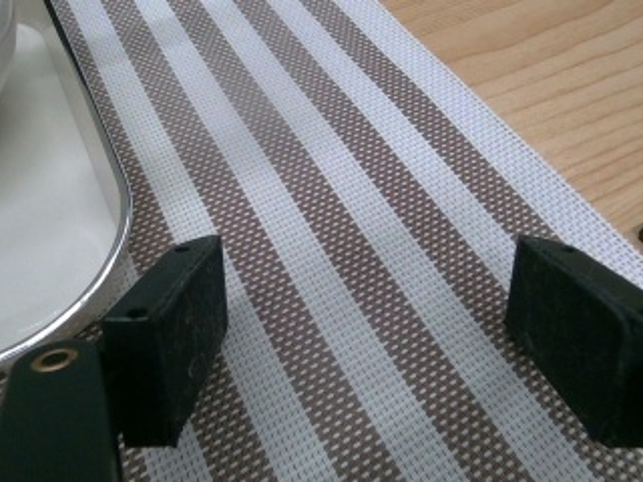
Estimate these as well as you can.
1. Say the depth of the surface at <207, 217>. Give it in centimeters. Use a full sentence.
Relative to the camera, the surface at <207, 217> sits at a depth of 12.1 cm.
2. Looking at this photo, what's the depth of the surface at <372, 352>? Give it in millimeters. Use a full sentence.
The surface at <372, 352> has a depth from the camera of 102 mm.
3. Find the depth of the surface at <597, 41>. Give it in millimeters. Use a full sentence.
The surface at <597, 41> lies at roughly 157 mm from the camera.
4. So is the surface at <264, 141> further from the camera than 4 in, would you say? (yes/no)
Yes
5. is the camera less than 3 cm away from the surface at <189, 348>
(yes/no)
No
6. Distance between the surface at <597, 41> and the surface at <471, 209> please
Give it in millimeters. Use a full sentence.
A straight line from the surface at <597, 41> to the surface at <471, 209> would be 94 mm long.
